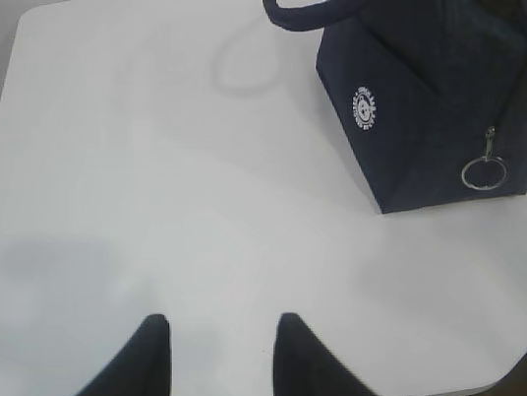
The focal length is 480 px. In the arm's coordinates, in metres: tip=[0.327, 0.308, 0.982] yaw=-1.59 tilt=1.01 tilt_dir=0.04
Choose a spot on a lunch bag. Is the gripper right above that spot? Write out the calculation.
Lunch bag: at (429, 109)
Spot straight below the gripper: below the picture
Gap right in the picture: about 0.123 m
Gap up in the picture: about 0.195 m
Picture right, in the arm's axes = (cos(yaw), sin(yaw)) = (cos(-1.59), sin(-1.59)) = (-0.019, -1.000)
Picture up, in the arm's axes = (-sin(yaw), cos(yaw)) = (1.000, -0.019)
Move = gap right * picture right + gap up * picture up = 0.123 * (-0.019, -1.000) + 0.195 * (1.000, -0.019) = (0.193, -0.127) m
Goal = tip + move = (0.327, 0.308) + (0.193, -0.127) = (0.520, 0.181) m
Distance to move = sqrt(0.193^2 + (-0.127)^2) = 0.231 m
Lined up (within 0.02 m)? 0.231 >= 0.02, so no
